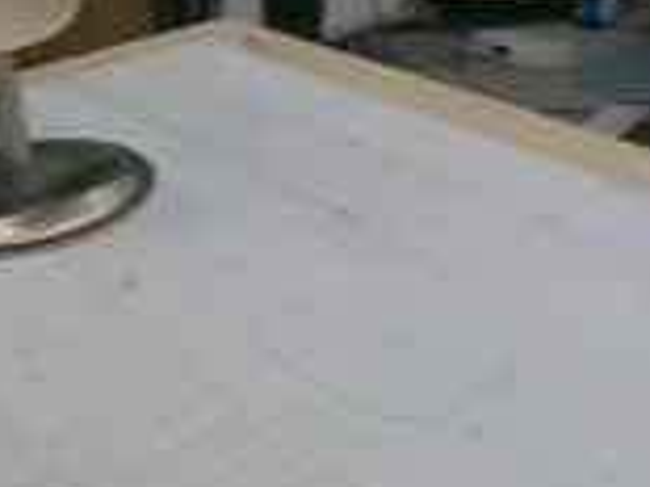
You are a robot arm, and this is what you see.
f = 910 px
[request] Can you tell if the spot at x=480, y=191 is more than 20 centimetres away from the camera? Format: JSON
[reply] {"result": true}
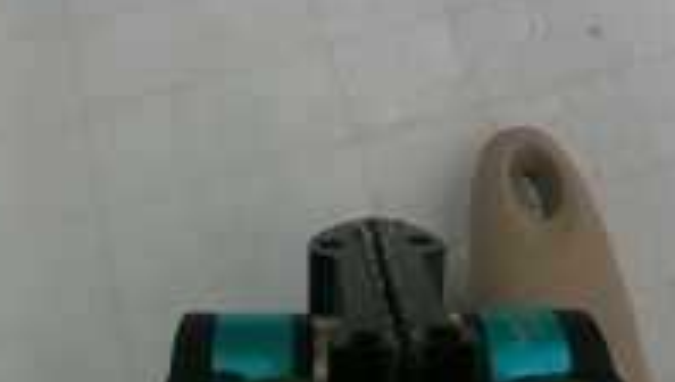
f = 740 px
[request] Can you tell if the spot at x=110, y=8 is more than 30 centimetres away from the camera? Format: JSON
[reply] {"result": false}
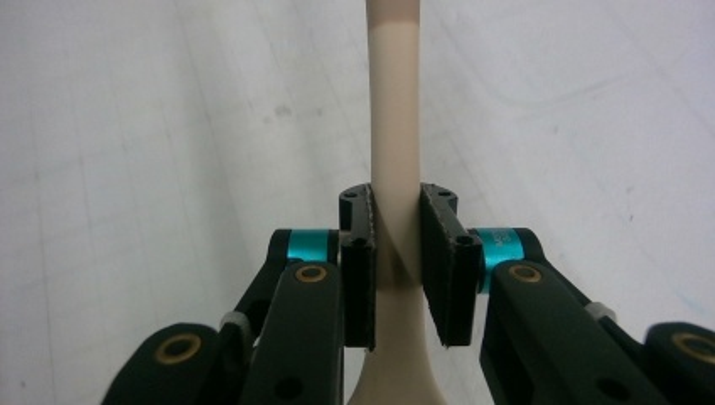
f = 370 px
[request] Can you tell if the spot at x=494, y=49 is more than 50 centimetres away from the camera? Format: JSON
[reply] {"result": false}
